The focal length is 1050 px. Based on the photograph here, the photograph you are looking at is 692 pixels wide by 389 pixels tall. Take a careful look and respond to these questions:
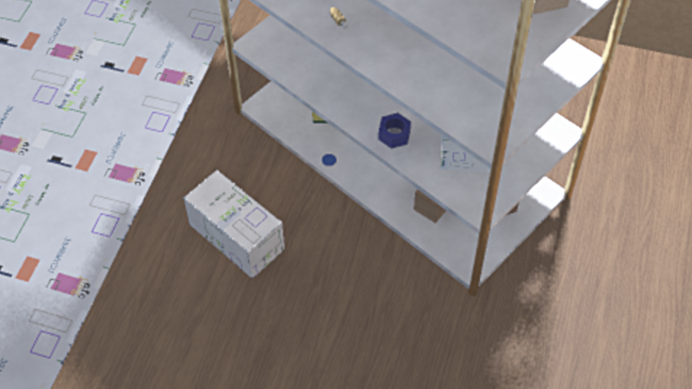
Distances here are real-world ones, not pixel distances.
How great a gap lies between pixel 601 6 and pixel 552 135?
0.274 meters

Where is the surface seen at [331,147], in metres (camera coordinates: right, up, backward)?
(-0.021, 0.068, -1.510)

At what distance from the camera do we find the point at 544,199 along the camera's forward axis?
1460 millimetres

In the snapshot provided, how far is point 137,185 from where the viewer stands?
8.278ft

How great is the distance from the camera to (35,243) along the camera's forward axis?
95.79 inches

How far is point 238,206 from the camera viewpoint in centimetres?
138.3

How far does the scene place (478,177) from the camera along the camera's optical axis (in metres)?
1.314

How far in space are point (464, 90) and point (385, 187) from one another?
0.292m

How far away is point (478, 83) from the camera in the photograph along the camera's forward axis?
4.002 ft

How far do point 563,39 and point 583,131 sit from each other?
29.0 centimetres

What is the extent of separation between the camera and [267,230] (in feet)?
4.472

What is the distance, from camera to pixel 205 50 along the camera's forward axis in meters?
2.763

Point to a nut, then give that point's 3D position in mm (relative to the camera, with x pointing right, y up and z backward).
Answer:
(398, 124), at (67, 90, -1349)

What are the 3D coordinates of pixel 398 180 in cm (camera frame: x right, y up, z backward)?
(7.3, 2.0, -147.8)
